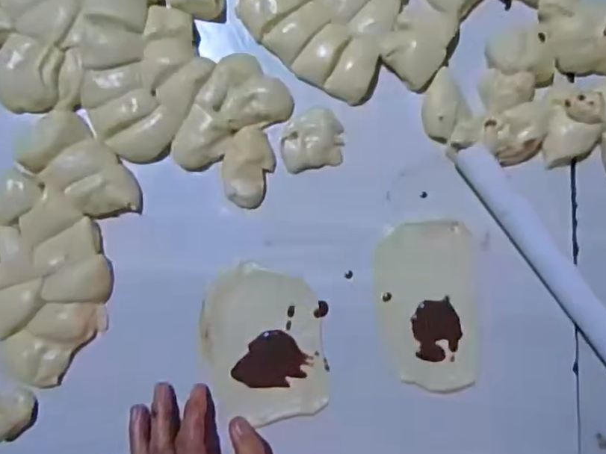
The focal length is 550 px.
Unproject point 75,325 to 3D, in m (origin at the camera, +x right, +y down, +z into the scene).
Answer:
(-0.177, 0.078, 0.436)

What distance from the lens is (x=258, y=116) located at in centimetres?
43.8

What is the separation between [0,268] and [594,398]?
48.7cm

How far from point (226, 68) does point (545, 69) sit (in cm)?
25.2

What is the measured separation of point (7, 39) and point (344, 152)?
0.911 ft

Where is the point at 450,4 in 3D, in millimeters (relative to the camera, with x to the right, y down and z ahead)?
(117, -176, 437)

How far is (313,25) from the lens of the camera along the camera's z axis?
0.44m

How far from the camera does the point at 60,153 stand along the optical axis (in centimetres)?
43.8

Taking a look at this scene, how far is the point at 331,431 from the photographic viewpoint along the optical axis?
443mm

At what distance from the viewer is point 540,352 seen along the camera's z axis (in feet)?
1.44

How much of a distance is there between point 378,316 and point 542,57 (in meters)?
0.24

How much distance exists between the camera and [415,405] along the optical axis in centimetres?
44.6

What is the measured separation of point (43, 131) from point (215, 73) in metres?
0.14

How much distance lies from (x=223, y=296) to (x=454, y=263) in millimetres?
189

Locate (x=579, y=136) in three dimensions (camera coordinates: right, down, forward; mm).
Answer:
(221, -72, 432)

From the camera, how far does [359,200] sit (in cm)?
44.6

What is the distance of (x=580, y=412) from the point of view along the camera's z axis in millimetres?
442

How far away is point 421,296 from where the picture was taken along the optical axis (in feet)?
1.45
